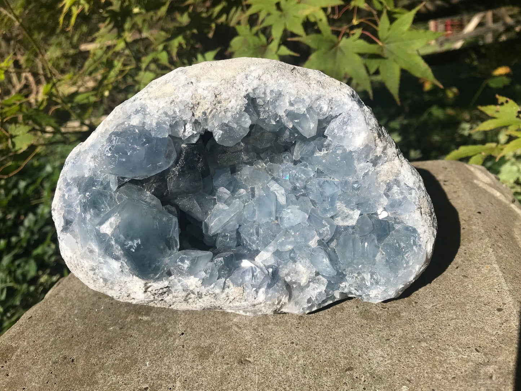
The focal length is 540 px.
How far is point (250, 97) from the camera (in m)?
0.247
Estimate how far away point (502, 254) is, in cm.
28.7
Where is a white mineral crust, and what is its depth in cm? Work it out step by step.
Position in the image: (243, 196)
Edges: (58, 190), (430, 201)
Apparent size = sqrt((430 - 58)**2 + (201 - 190)**2) = 372 px
True size ~ 17.5 cm
Depth = focal length * true size / apparent size = 540 * 17.5 / 372 = 25.4 cm
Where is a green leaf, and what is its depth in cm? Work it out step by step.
Position in the image: (406, 44)
Edges: (384, 11), (440, 86)
Apparent size = sqrt((440 - 384)**2 + (86 - 11)**2) = 94 px
True size ~ 5.6 cm
Depth = focal length * true size / apparent size = 540 * 5.6 / 94 = 32.2 cm
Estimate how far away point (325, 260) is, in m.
0.259
